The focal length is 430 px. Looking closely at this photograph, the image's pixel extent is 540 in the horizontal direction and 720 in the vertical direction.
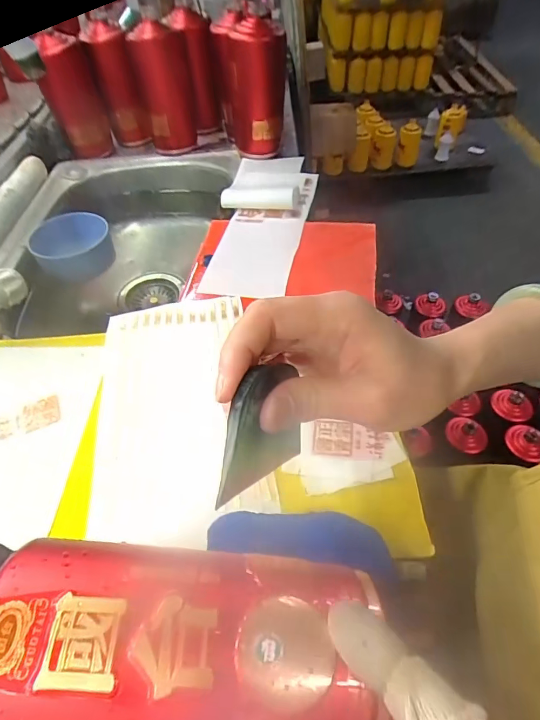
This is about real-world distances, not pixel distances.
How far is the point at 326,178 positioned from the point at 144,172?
1.371m

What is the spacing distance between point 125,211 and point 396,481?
0.648 meters

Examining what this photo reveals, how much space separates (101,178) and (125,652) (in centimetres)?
72.7

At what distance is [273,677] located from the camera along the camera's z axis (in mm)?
165

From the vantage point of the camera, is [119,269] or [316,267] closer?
[316,267]

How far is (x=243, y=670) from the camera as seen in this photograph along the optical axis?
16.5cm

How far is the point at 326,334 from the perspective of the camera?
0.672 ft

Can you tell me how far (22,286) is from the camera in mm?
478

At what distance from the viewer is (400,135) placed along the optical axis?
213.7 cm

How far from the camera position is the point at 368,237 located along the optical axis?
547 millimetres

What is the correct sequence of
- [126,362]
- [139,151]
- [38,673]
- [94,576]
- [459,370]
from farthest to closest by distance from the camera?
1. [139,151]
2. [126,362]
3. [459,370]
4. [94,576]
5. [38,673]

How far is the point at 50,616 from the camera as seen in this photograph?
165 mm

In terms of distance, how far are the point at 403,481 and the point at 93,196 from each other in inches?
26.39

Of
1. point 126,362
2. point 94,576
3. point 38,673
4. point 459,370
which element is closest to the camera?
point 38,673

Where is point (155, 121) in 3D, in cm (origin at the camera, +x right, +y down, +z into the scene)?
(-19.1, -39.9, 72.0)

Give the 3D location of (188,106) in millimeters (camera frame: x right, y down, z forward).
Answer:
(-141, -439, 744)

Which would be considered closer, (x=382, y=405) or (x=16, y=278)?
(x=382, y=405)

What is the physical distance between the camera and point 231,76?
0.735 m

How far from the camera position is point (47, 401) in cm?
40.3

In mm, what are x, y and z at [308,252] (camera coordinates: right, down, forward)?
(48, -134, 536)

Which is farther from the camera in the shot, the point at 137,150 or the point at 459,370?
the point at 137,150

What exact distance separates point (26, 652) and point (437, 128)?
2892 mm

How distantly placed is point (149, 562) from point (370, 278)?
396 millimetres
